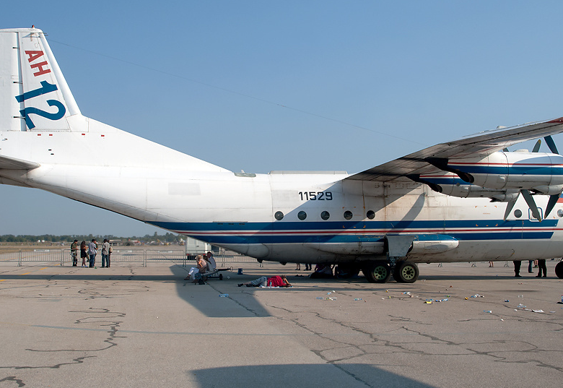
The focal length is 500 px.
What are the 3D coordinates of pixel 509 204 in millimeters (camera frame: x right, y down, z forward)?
(8000, 384, 17359)

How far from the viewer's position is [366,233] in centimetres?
1889

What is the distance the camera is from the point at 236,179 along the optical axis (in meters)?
18.8

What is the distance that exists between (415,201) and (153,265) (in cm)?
2005

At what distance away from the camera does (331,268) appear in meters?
22.2

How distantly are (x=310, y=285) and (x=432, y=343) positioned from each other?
10.6 meters

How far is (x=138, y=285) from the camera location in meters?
18.1

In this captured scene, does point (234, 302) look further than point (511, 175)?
No

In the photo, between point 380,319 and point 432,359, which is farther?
point 380,319

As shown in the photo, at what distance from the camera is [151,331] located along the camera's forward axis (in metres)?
9.02

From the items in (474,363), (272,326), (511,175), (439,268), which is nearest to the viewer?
(474,363)

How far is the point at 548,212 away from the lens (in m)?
19.0

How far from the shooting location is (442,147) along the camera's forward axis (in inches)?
580

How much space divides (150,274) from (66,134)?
860 cm

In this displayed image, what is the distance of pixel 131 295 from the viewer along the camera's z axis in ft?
48.6

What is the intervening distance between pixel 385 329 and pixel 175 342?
3.76 m

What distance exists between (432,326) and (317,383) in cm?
443

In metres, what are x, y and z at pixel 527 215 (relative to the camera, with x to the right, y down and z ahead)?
(9.84, 0.87, 19.68)

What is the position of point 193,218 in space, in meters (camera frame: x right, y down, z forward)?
(-3.12, 0.88, 17.99)

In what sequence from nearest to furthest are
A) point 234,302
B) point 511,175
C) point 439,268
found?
point 234,302 < point 511,175 < point 439,268

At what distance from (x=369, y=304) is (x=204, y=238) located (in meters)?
7.61

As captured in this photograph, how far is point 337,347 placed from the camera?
7614mm

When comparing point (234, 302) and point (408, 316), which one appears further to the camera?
point (234, 302)
